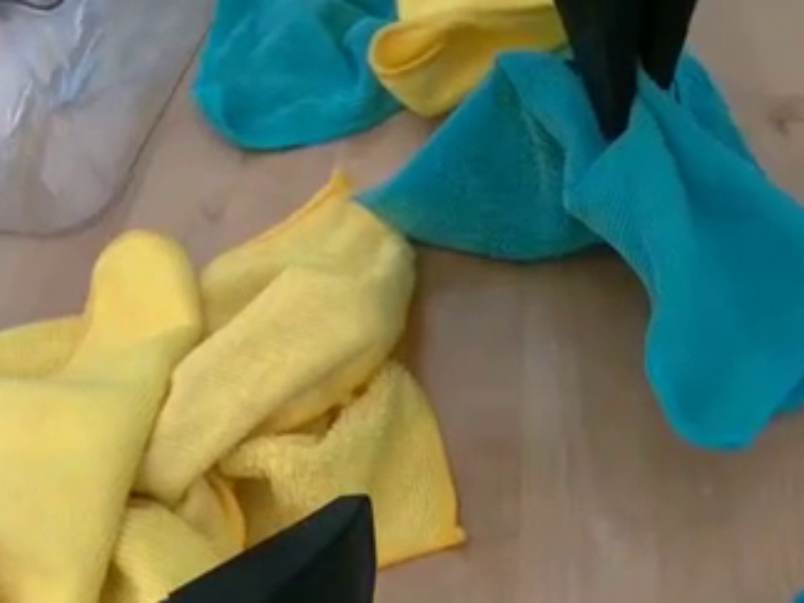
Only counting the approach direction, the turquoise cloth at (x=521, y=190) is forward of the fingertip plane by 9 inches.
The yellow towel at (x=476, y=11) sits 13 inches from the camera.
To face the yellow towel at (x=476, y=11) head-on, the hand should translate 1 inch left and 4 inches up.
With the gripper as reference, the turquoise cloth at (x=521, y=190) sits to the left.
